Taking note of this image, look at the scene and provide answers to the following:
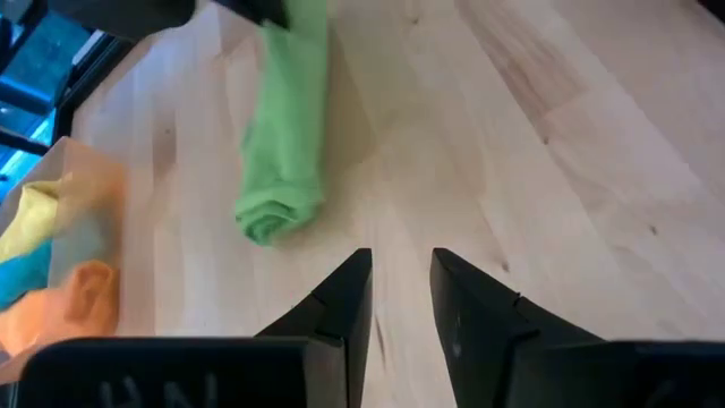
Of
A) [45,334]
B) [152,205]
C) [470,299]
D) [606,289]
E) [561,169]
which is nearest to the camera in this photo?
[470,299]

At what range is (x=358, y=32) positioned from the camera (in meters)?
0.319

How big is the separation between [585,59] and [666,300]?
13.7cm

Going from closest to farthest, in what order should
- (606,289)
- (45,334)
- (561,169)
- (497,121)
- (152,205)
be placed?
(606,289) < (561,169) < (497,121) < (45,334) < (152,205)

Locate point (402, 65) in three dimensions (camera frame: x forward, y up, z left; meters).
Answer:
(0.282, 0.110, -0.029)

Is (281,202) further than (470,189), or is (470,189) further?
(281,202)

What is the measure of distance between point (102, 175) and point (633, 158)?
55.3 centimetres

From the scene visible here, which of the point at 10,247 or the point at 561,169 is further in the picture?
the point at 10,247

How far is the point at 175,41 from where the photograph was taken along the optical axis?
520 mm

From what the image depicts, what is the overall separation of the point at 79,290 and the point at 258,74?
0.966 feet

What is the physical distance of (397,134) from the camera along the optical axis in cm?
26.8

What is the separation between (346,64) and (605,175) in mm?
218

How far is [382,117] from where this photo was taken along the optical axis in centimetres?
27.9

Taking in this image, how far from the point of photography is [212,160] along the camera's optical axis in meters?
0.384

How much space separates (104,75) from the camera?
2.040ft

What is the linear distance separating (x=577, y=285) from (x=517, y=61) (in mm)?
142

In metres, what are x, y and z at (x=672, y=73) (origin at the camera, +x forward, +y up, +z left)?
(0.186, 0.069, -0.157)

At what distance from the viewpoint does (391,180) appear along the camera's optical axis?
0.259m

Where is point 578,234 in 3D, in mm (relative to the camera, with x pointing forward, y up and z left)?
(189, -14, -110)

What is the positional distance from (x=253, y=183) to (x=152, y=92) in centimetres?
34.6

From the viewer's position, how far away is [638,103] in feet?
0.624

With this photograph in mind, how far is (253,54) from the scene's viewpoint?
0.399 metres

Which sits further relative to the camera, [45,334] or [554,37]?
[45,334]
